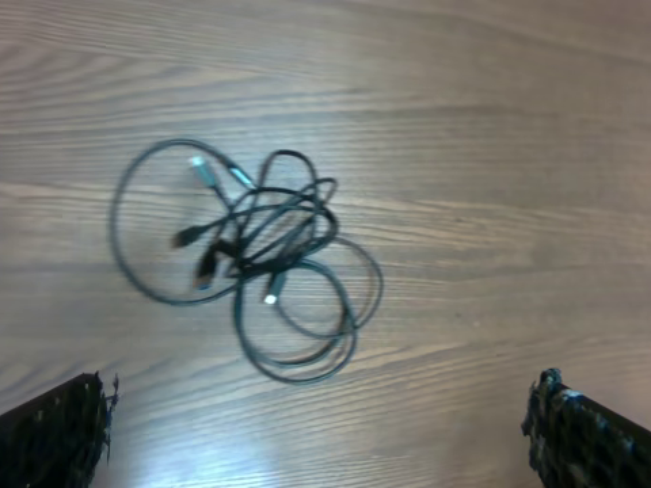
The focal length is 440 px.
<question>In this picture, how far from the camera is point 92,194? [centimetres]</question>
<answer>~40.2 cm</answer>
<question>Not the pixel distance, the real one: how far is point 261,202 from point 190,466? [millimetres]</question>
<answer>~268 mm</answer>
